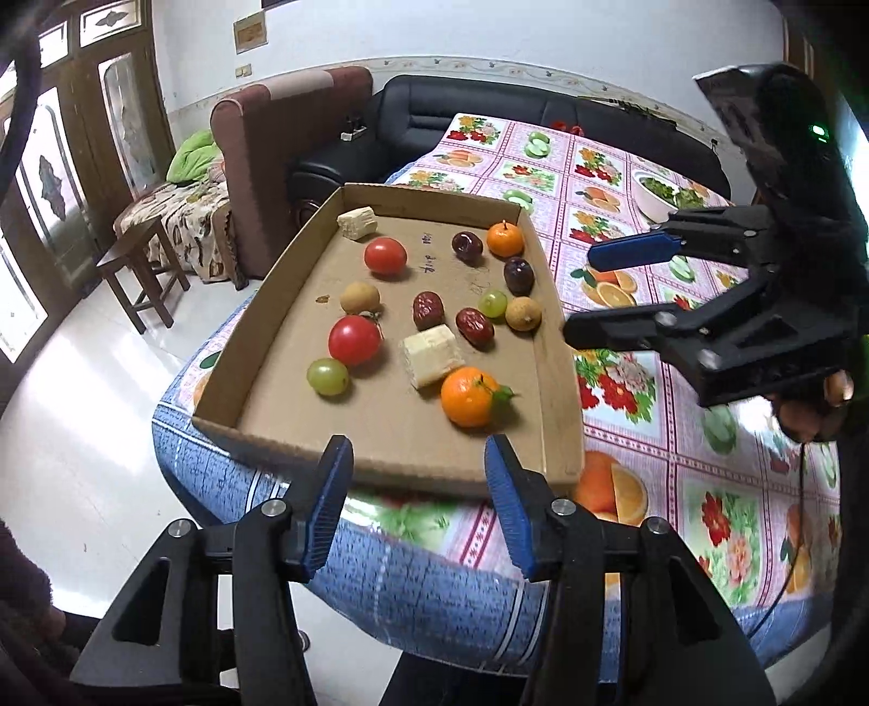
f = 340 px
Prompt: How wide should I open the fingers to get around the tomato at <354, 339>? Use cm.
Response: 3.1cm

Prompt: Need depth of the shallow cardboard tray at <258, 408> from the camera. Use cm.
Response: 19.7cm

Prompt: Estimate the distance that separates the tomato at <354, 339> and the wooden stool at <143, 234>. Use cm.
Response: 169.7cm

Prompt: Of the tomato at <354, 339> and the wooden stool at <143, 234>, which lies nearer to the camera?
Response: the tomato

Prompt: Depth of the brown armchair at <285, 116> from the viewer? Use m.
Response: 1.027m

